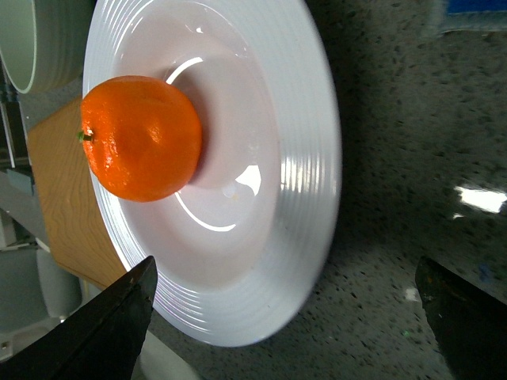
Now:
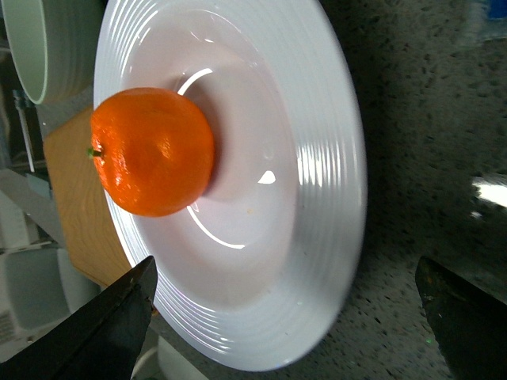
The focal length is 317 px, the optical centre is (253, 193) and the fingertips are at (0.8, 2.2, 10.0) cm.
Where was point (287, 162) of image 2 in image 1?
[270, 153]
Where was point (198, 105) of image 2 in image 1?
[186, 95]
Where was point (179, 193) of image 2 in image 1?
[167, 178]
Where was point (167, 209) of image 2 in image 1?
[155, 194]
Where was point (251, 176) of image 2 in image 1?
[236, 165]
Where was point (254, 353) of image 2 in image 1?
[235, 329]
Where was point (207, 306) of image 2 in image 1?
[191, 288]
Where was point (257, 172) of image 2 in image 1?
[242, 161]
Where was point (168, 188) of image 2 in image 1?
[157, 173]
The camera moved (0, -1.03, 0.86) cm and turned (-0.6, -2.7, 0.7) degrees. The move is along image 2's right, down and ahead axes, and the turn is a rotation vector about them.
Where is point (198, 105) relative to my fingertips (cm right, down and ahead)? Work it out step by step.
In image 1: (186, 95)
Lens distortion: small, but the point shifts too little to triangulate reliably
Depth by eye ~ 18.4 cm
Right of the camera = (x - centre x) * depth / focal length = (198 - 253) * 18.4 / 317 = -3.2 cm
Down from the camera = (y - centre y) * depth / focal length = (105 - 193) * 18.4 / 317 = -5.1 cm
From the fingertips = (right, down, depth) - fingertips = (-3.2, -5.1, 18.4) - (0.8, 2.2, 10.0) = (-4.0, -7.3, 8.4) cm
Between the fingers? no
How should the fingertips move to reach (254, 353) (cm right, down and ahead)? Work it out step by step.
In image 1: (235, 329)
Lens distortion: small
Corrected for the turn = (235, 329) rotated by (0.6, 2.7, -0.7) degrees = (252, 325)
Shift in y = 325 - 353 = -28 px
Pixels from centre = 325 - 193 = 132 px
Depth = (focal length * move down - pixels from centre * move ahead) / shift = (317 * (-1.03) - 132 * 0.86) / (-28) = (-326.51 - 113.52) / (-28) = -440.03 / (-28) = 15.7 cm
Right of the camera = (x - centre x) * depth / focal length = (254 - 253) * 15.7 / 317 = 0.0 cm
Down from the camera = (y - centre y) * depth / focal length = (353 - 193) * 15.7 / 317 = 7.9 cm
From the fingertips = (right, down, depth) - fingertips = (0.0, 7.9, 15.7) - (0.8, 2.2, 10.0) = (-0.8, 5.7, 5.7) cm
Between the fingers? no
